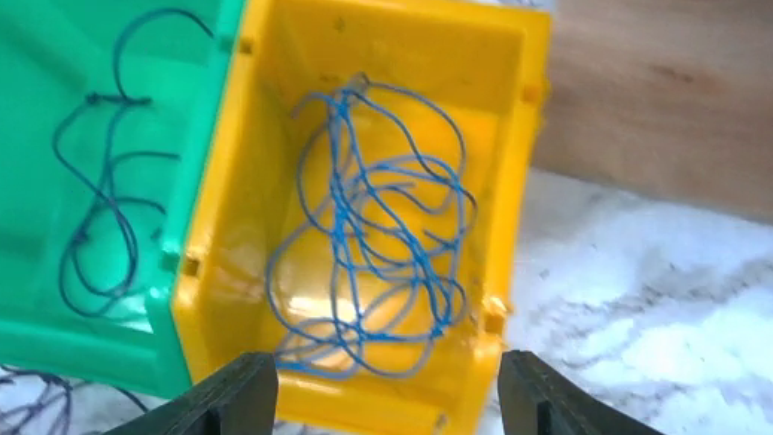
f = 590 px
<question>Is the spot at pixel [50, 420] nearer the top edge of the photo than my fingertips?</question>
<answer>No.</answer>
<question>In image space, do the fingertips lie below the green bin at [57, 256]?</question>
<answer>Yes.</answer>
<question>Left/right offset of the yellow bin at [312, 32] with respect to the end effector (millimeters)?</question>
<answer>Just about 35 millimeters left.</answer>
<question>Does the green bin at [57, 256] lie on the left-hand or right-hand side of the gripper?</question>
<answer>Left, I think.</answer>
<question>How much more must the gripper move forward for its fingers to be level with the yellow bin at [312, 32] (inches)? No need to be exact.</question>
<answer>About 7 inches, forward only.</answer>
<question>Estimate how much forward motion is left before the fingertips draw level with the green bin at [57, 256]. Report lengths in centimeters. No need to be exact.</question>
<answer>Roughly 13 centimeters.</answer>
